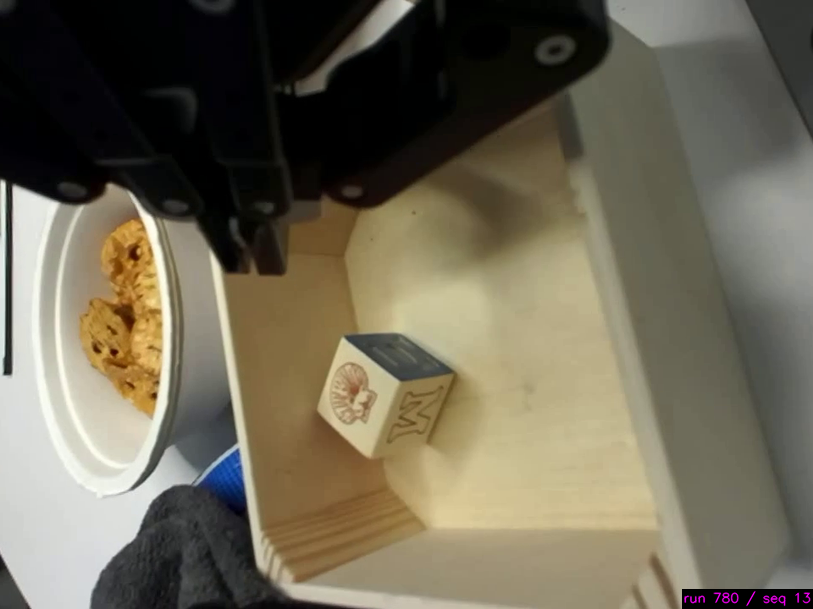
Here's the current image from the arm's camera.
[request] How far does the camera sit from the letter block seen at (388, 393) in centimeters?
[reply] 19.3 centimetres
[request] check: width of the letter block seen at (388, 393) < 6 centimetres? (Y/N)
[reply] Y
